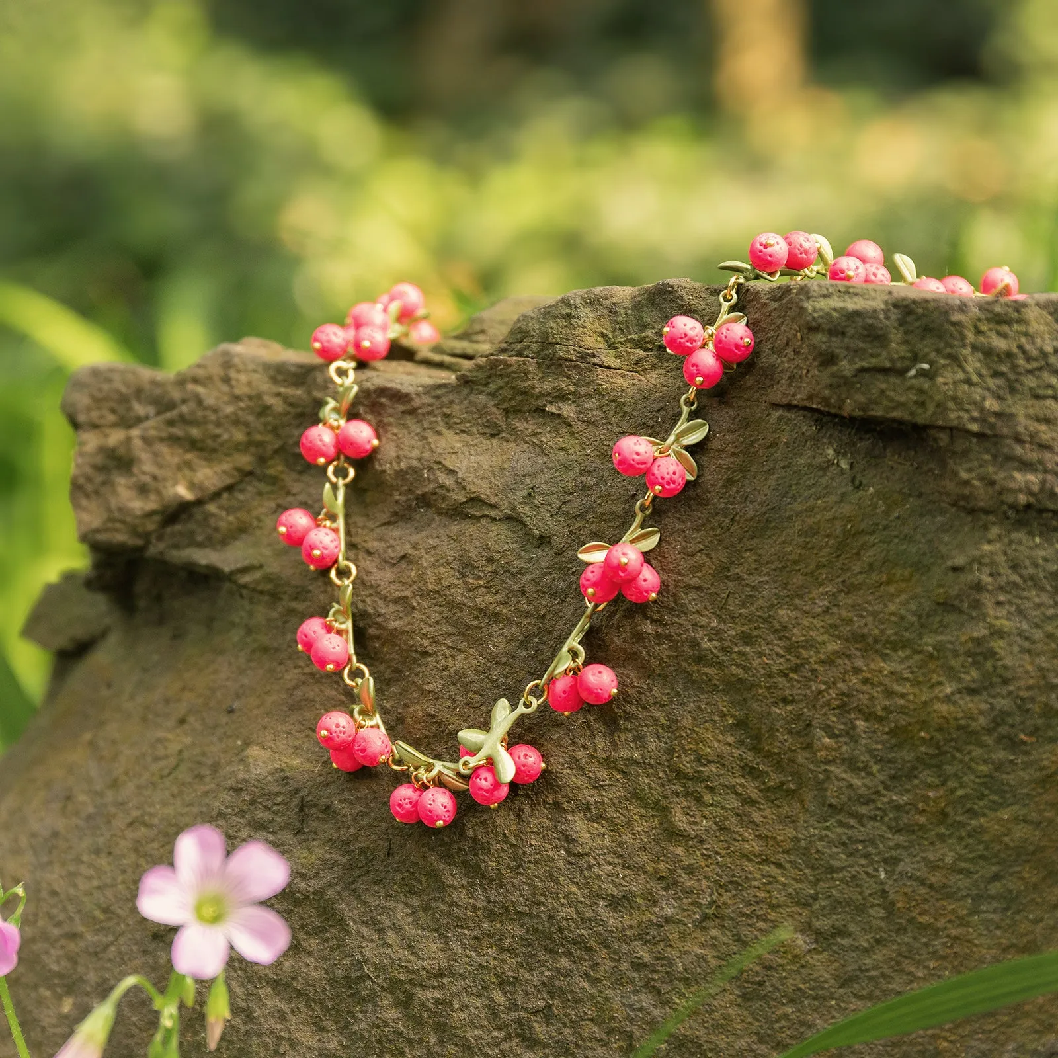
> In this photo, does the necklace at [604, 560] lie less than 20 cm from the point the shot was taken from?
No
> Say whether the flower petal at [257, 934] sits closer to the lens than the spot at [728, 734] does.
Yes
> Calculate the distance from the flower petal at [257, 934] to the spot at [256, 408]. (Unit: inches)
About 5.1 in
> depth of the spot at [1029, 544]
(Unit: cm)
About 25.8 cm
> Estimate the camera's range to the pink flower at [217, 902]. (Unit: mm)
About 230 mm
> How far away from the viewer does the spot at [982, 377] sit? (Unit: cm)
About 25.7 cm
